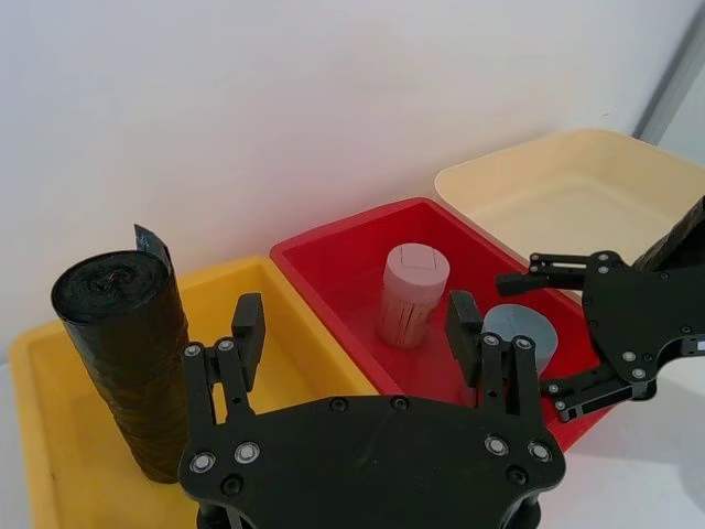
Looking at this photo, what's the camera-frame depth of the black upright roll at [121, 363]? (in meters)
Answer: Roughly 0.187 m from the viewpoint.
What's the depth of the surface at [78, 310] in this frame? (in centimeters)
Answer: Close to 17.5 cm.
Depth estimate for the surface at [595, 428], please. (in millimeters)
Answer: Roughly 338 mm from the viewpoint.
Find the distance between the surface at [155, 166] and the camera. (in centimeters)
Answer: Approximately 33.5 cm.
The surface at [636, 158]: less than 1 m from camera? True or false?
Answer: true
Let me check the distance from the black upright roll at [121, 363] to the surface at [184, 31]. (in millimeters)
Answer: They're about 230 mm apart.
